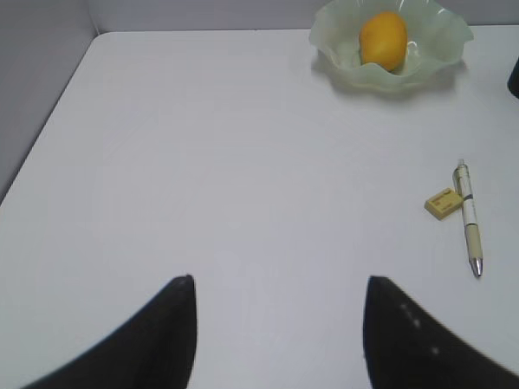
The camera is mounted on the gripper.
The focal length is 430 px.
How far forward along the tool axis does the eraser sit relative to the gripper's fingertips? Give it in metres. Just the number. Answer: 0.298
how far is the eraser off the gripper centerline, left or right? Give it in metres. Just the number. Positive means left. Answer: -0.174
